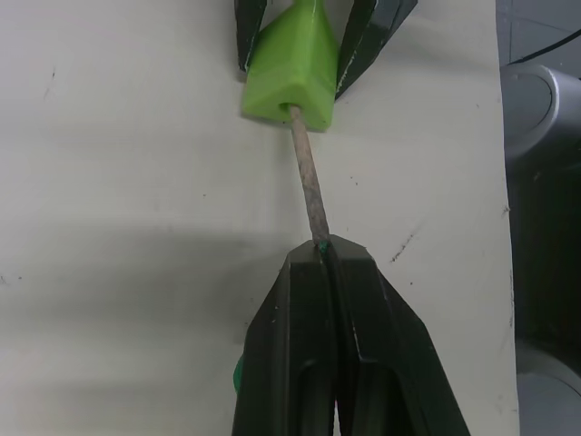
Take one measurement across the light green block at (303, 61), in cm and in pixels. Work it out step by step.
Real span: about 2.8 cm
Endpoints: (254, 52), (336, 68)
Apparent span = sqrt((336 - 254)^2 + (68 - 52)^2) = 84 px
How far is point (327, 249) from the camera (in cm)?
8.5
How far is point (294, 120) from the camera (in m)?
0.116
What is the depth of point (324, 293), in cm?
6.7
